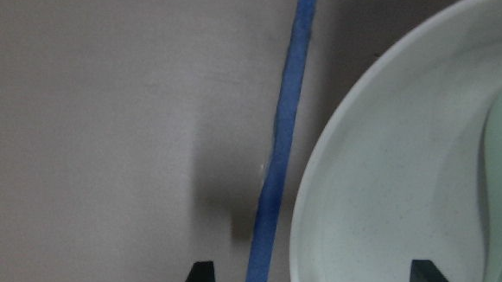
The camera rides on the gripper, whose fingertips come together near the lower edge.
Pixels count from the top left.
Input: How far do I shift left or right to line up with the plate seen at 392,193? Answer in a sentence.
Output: Measured sideways from the fingers, the position of the plate seen at 392,193 is 3.8 centimetres to the right.
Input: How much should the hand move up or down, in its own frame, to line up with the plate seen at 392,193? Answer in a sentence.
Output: The up/down offset of the plate seen at 392,193 from the tool axis, in the end effector's frame, is 2.7 centimetres up.
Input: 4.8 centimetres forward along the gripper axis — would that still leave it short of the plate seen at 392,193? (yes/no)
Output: no
